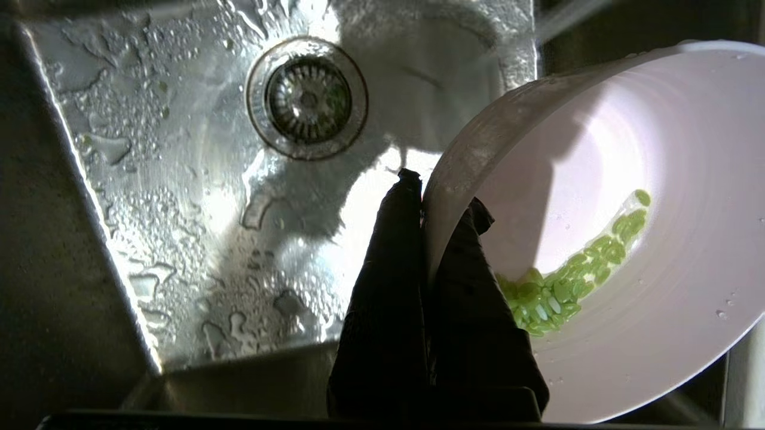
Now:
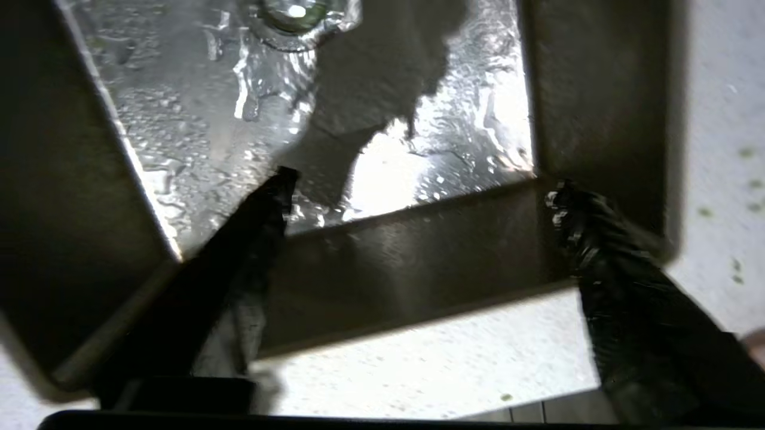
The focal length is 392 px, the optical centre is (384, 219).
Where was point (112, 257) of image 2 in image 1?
[82, 386]
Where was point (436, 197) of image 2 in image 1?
hidden
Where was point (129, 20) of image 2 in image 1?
[127, 121]
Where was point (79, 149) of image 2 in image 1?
[55, 260]
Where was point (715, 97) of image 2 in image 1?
out of view
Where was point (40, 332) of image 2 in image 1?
out of view
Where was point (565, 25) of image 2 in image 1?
hidden
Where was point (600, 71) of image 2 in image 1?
hidden
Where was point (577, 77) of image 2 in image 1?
hidden
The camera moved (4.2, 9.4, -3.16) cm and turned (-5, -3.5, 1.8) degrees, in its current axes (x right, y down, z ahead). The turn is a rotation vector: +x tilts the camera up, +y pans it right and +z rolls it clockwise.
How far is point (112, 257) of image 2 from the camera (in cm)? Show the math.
In image 1: (82, 386)
Lens distortion: small
Corrected for the turn = (82, 386) rotated by (5, 3.5, -1.8) degrees = (132, 349)
Disparity in y = 349 - 257 = 92 px
Pixels from centre = 349 - 219 = 130 px
Depth = (focal length * move down - pixels from centre * move ahead) / disparity = (392 * 9.4 - 130 * (-3.16)) / 92 = (3684.8 - (-410.8)) / 92 = 4095.6 / 92 = 44.5 cm
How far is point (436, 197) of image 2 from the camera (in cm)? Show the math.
In image 1: hidden, so can't triangulate
Estimated depth: about 50.8 cm
